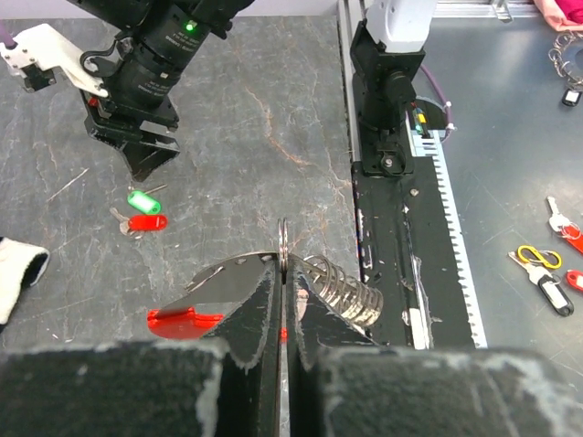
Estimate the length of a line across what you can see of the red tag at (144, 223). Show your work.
Real size ≈ 4.9 cm
Edge pixels: (128, 223), (166, 223)
Size in pixels = 166 - 128 = 38 px
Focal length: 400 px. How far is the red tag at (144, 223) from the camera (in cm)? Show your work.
Distance from the camera = focal length · real size / size in pixels = 400 · 4.9 / 38 = 51.6 cm
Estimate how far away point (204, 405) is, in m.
0.032
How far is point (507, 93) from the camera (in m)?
0.615
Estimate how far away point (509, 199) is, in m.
0.518
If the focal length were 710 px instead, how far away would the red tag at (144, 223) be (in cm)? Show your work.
Distance from the camera = focal length · real size / size in pixels = 710 · 4.9 / 38 = 91.6 cm
